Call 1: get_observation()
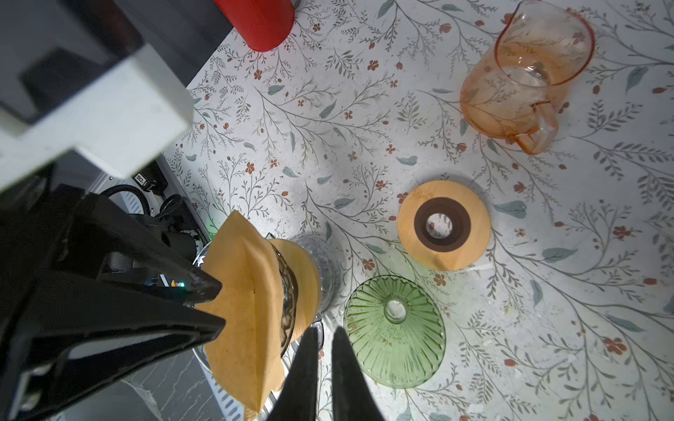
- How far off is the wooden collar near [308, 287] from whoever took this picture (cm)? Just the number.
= 23.4
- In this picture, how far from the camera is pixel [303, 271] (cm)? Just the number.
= 23.7
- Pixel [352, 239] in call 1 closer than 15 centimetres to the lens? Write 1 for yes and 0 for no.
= 0
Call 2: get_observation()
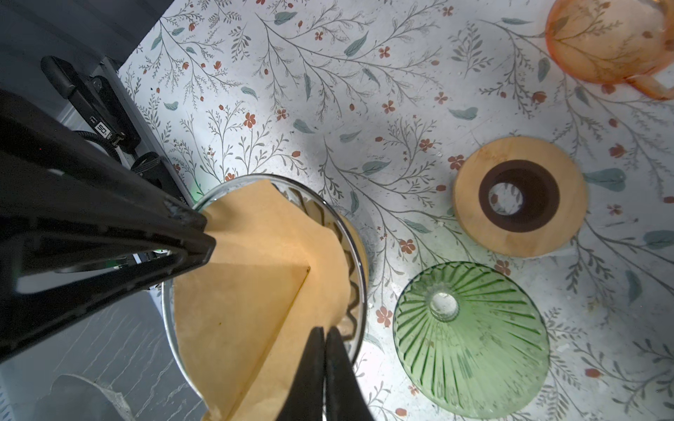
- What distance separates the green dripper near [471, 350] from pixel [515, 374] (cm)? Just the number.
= 6.6
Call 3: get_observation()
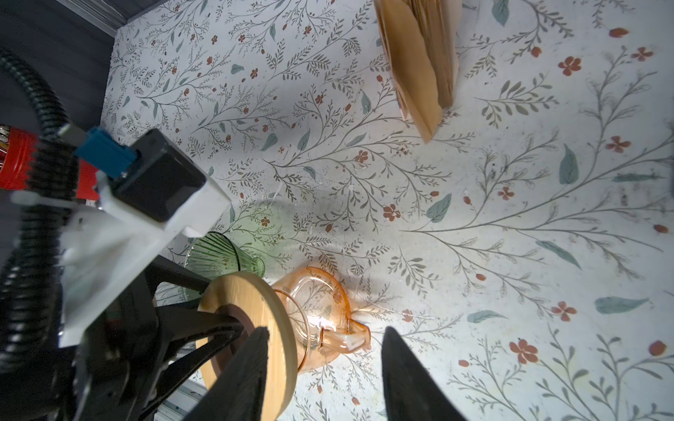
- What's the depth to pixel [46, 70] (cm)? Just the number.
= 54.0
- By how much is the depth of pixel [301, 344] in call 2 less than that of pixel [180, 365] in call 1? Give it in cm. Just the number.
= 26.7
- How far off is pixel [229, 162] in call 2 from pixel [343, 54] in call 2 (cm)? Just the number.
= 19.6
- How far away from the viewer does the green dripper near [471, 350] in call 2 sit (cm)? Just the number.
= 22.4
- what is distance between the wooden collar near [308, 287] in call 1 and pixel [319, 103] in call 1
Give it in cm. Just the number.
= 27.5
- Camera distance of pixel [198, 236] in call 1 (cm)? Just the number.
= 41.6
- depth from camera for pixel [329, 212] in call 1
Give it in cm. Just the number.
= 35.1
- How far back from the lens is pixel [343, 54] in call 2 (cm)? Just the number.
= 28.9
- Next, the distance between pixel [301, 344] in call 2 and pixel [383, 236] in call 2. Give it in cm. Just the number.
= 15.8
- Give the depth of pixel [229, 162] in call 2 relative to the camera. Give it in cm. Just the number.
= 31.8
